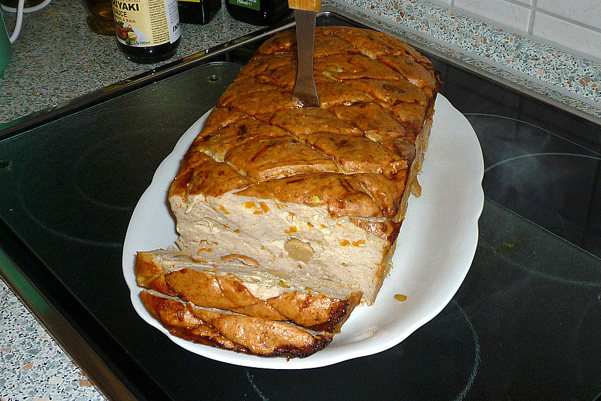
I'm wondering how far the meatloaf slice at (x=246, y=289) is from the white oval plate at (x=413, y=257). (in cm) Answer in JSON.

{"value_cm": 13.4}

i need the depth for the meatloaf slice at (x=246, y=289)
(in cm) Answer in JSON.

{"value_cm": 52.5}

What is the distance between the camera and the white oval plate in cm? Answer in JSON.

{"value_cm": 59.8}

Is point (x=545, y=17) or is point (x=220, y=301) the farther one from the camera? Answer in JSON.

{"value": "point (x=545, y=17)"}

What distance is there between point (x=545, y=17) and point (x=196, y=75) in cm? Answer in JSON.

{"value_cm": 31.2}

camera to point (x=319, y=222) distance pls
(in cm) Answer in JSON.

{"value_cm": 54.3}

